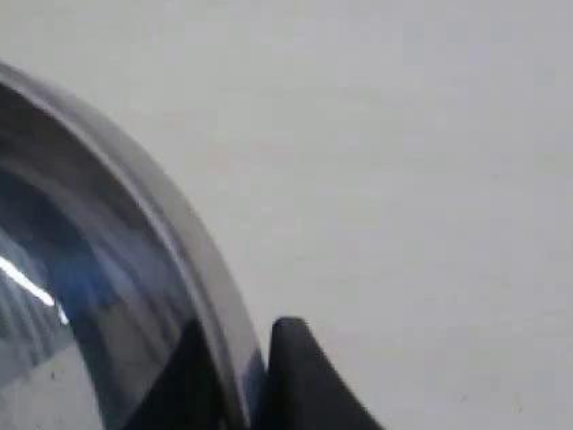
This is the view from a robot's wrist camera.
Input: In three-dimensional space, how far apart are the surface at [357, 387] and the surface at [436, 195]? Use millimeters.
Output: 89
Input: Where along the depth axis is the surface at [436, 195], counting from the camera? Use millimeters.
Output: 295
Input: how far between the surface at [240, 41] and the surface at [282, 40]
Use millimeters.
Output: 19
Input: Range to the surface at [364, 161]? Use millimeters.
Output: 297
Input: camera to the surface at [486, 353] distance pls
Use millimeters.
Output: 289
